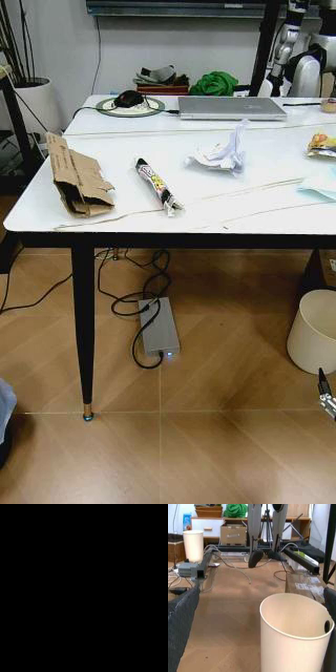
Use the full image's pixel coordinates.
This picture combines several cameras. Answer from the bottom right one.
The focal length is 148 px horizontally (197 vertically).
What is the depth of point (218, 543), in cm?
230.3
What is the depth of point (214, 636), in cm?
79.8
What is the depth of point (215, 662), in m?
0.66
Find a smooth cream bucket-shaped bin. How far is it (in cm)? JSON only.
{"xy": [294, 638], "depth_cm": 37.7}
